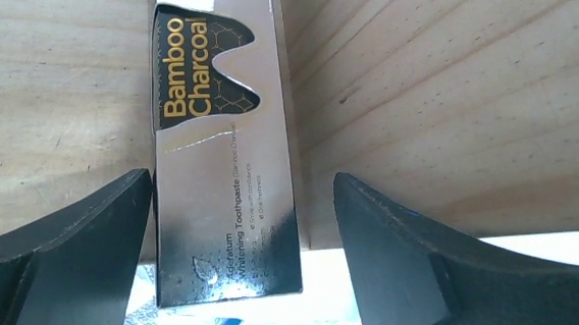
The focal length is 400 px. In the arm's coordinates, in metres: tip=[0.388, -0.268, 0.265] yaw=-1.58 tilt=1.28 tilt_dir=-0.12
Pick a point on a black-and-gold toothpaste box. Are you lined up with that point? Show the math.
Black-and-gold toothpaste box: at (228, 246)
Where the gripper would land if lowered vertically: (241, 181)
Offset right in the image ≈ -0.011 m
Offset up in the image ≈ -0.025 m
Image right, in the arm's axes = (cos(yaw), sin(yaw)) = (cos(-1.58), sin(-1.58)) = (-0.009, -1.000)
Image up, in the arm's axes = (-sin(yaw), cos(yaw)) = (1.000, -0.009)
Move = offset right × image right + offset up × image up = -0.011 × (-0.009, -1.000) + (-0.025) × (1.000, -0.009) = (-0.025, 0.011) m
Goal = tip + move = (0.388, -0.268) + (-0.025, 0.011) = (0.363, -0.257) m
Length of the move = √((-0.025)² + 0.011²) = 0.027 m
Lined up (within 0.02 m)? 0.027 ≥ 0.02, so no
